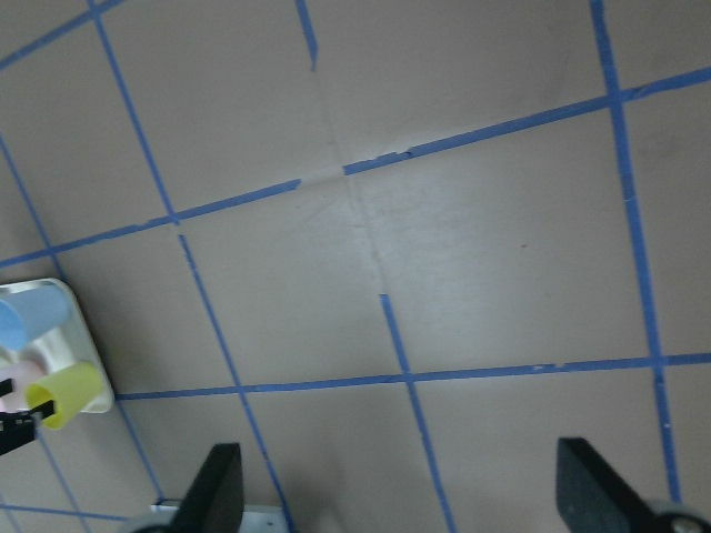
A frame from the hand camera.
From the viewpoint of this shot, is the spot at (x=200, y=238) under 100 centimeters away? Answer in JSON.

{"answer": true}

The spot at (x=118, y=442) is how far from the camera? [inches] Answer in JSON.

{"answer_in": 32.6}

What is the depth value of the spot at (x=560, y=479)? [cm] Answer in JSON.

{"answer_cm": 14.3}

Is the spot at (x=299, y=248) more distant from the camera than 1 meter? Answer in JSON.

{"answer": false}

